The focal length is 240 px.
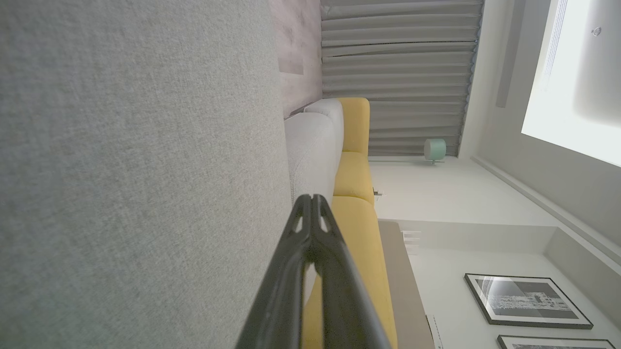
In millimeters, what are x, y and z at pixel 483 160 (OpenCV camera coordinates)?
(2375, -338, 3180)

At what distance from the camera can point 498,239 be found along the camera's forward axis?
74.28 inches

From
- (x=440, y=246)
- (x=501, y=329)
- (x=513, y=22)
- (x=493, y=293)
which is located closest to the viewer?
(x=501, y=329)

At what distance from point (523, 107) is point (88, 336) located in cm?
351.5

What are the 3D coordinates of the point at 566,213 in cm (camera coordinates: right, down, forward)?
(216.2, 23.9, 188.9)

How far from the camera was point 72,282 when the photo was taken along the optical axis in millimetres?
101

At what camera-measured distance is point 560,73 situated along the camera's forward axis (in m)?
2.120

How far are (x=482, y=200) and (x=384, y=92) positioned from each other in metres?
1.899

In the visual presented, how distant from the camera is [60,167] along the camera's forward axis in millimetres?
96

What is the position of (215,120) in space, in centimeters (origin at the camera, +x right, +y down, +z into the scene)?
(-8.1, -5.5, 20.1)

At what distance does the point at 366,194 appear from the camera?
181.2 cm

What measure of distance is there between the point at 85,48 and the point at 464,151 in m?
4.050

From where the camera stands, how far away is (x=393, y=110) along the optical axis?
337.1 centimetres

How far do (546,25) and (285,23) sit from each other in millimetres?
2524

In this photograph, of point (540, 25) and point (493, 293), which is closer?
point (493, 293)

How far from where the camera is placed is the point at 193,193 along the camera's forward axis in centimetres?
17.4

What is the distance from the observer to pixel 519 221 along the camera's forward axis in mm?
1860

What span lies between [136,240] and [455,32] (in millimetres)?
3873

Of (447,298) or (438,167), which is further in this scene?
(438,167)

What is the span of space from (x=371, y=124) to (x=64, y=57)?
3643 mm

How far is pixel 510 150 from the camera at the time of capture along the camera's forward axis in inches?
105.50

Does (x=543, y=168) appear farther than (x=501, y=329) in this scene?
Yes

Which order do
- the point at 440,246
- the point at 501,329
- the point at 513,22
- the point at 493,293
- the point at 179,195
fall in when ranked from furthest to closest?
the point at 513,22
the point at 440,246
the point at 493,293
the point at 501,329
the point at 179,195
